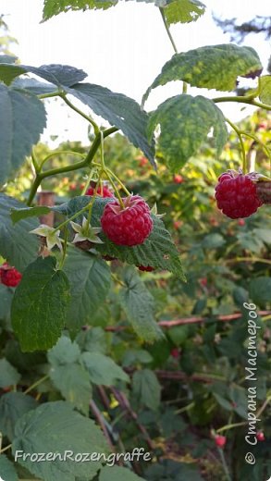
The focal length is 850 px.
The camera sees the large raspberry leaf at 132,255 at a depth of 337 millimetres.
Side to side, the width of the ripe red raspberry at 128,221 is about 19 millimetres.
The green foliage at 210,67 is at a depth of 305 millimetres.
